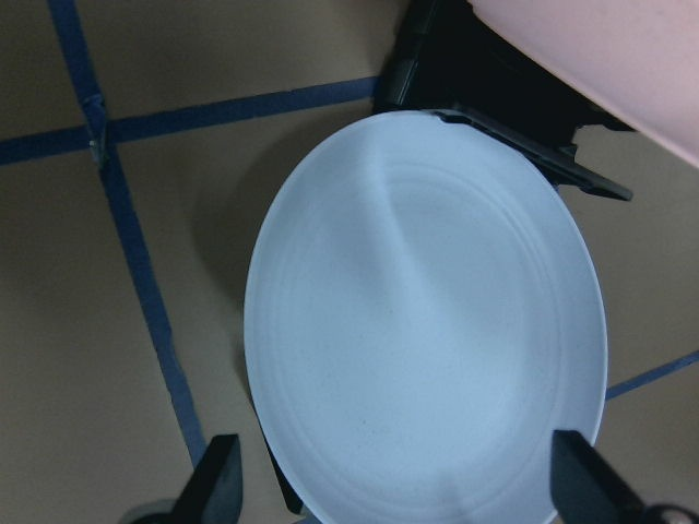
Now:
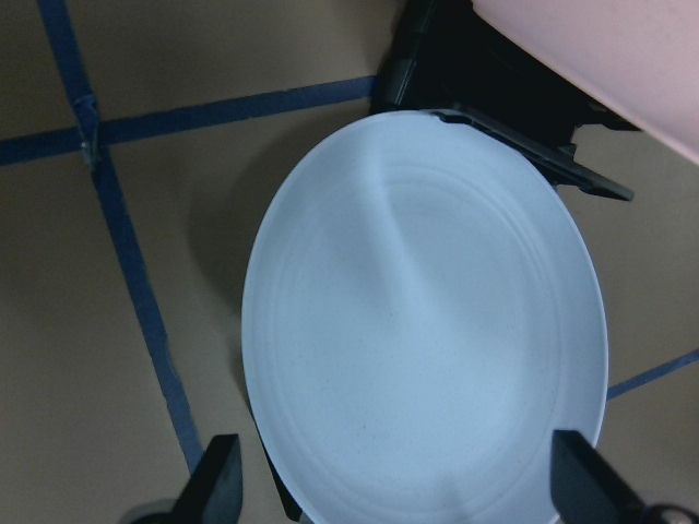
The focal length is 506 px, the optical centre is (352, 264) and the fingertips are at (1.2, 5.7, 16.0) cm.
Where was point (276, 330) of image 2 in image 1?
[275, 324]
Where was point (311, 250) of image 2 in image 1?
[313, 248]
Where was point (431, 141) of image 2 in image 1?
[432, 141]
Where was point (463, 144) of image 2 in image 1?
[463, 144]
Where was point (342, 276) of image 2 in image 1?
[341, 271]
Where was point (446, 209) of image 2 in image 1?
[446, 205]
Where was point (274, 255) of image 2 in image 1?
[276, 253]
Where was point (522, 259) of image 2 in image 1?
[522, 258]
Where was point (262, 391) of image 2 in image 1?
[264, 386]
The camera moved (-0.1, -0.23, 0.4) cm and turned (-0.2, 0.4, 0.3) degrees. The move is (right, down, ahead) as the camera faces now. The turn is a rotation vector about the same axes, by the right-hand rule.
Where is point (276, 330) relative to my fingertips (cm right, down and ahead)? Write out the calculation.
Match in image 1: (275, 324)
Lens distortion: small
With the camera's turn undone = (275, 324) rotated by (0.2, -0.4, -0.3) degrees = (272, 323)
Shift in y = 323 − 330 = -7 px, too small to triangulate
Depth by eye ≈ 21.0 cm
Right of the camera = (x − centre x) × depth / focal length = (276 − 352) × 21.0 / 506 = -3.2 cm
Down from the camera = (y − centre y) × depth / focal length = (330 − 264) × 21.0 / 506 = 2.7 cm
Offset = (right, down, depth) − fingertips = (-3.2, 2.7, 21.0) − (1.2, 5.7, 16.0) = (-4.4, -3.0, 5.0) cm
Between the fingers? no
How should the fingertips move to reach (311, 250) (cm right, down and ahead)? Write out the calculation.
Match in image 1: (313, 248)
Lens distortion: small
With the camera's turn undone = (313, 248) rotated by (0.2, -0.4, -0.3) degrees = (309, 246)
Shift in y = 246 − 250 = -4 px, too small to triangulate
Depth by eye ≈ 22.2 cm
Right of the camera = (x − centre x) × depth / focal length = (311 − 352) × 22.2 / 506 = -1.8 cm
Down from the camera = (y − centre y) × depth / focal length = (250 − 264) × 22.2 / 506 = -0.6 cm
Offset = (right, down, depth) − fingertips = (-1.8, -0.6, 22.2) − (1.2, 5.7, 16.0) = (-3.0, -6.3, 6.2) cm
Between the fingers? no
